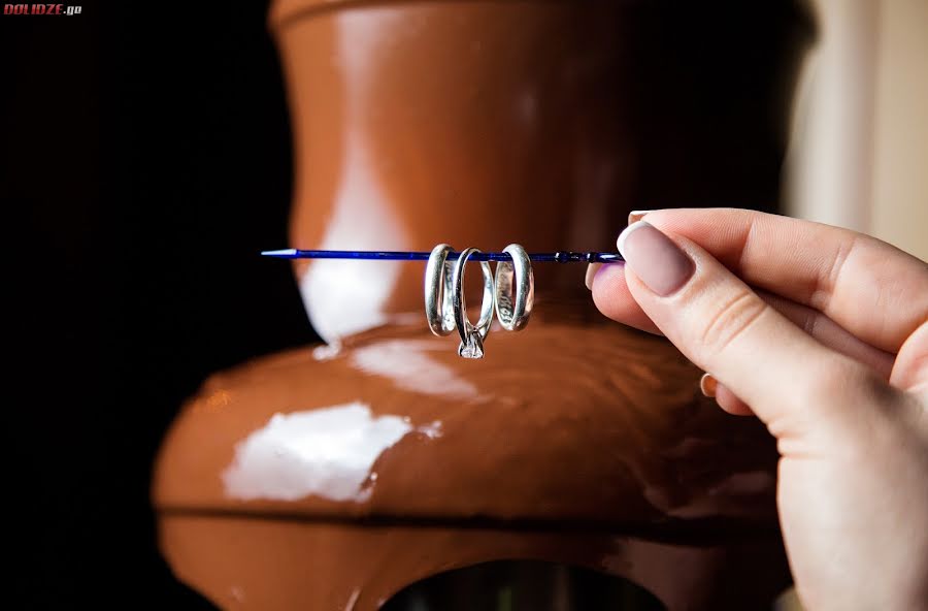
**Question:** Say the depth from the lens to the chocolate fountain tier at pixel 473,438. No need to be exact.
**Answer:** Depth: 0.37 meters.

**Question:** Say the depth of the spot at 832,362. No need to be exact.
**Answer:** Depth: 0.33 meters.

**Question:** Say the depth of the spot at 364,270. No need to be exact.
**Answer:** Depth: 0.45 meters.

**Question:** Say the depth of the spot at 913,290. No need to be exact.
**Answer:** Depth: 0.37 meters.

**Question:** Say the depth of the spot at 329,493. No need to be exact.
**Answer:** Depth: 0.37 meters.

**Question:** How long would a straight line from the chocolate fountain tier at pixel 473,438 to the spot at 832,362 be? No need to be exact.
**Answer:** I'd say 0.11 meters.

